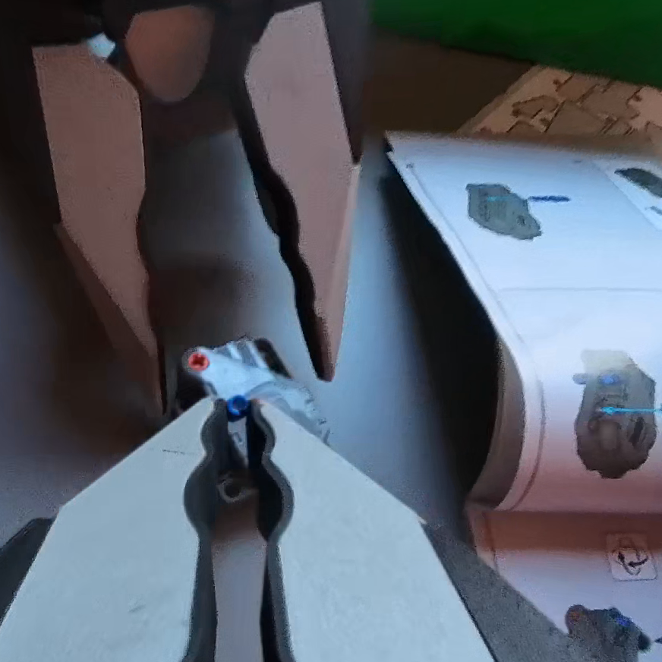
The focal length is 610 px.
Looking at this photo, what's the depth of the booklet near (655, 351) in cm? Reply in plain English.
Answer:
Looks like 20.9 centimeters.
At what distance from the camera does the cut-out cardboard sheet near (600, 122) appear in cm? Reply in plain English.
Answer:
Close to 33.2 centimeters.
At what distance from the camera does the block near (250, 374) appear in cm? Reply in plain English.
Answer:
The depth is 19.3 centimeters.
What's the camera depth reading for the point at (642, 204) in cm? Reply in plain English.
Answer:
Approximately 27.7 centimeters.
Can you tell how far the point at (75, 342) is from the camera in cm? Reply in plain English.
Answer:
About 21.0 centimeters.
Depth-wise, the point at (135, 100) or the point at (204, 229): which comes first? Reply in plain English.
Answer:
the point at (135, 100)
